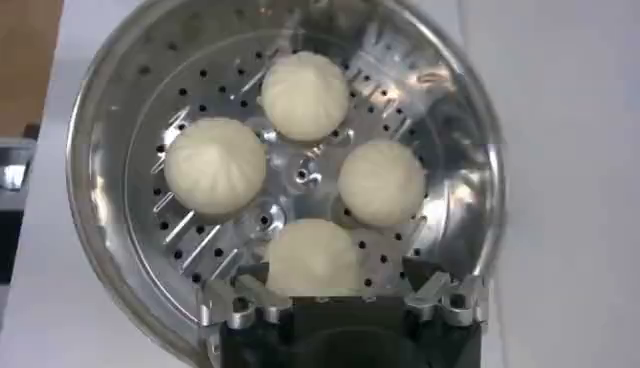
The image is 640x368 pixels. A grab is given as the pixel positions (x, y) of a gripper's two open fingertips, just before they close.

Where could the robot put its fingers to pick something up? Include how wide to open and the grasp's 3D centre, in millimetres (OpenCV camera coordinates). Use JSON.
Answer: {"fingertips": [[157, 185], [273, 152]], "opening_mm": 90, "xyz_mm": [-81, -16, 253]}

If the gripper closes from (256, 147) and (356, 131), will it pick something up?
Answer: No

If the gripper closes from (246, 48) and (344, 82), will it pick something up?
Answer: No

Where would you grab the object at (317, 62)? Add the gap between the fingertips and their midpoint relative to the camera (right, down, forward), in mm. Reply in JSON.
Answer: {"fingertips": [[252, 85], [353, 119]], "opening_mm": 90, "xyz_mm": [-16, -74, 279]}

